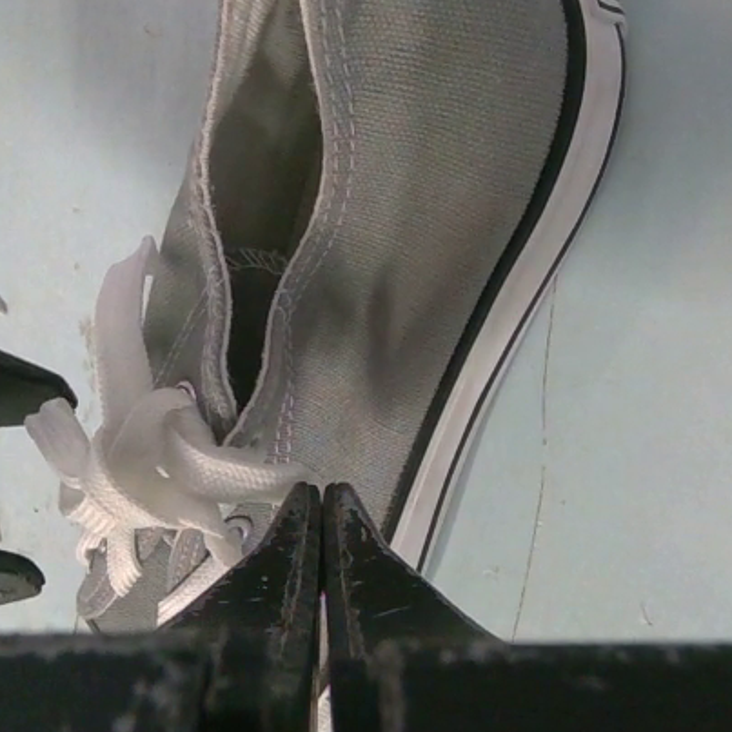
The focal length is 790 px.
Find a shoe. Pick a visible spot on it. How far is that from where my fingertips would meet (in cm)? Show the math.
Where the fingertips would meet: pixel (320, 498), depth ≈ 14.9 cm
Shoe: pixel (411, 126), depth ≈ 13.3 cm
Ahead = object depth - fingertip depth = 13.3 - 14.9 = -1.6 cm
Right of the fingertips ≈ 1.6 cm
Down from the fingertips ≈ -6.5 cm
Straight-line distance = sqrt(ahead^2 + right^2 + down^2) = sqrt((-1.6)^2 + 1.6^2 + (-6.5)^2) = 6.9 cm
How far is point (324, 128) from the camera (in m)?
0.134
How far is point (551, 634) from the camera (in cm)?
18.4
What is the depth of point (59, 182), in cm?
26.8
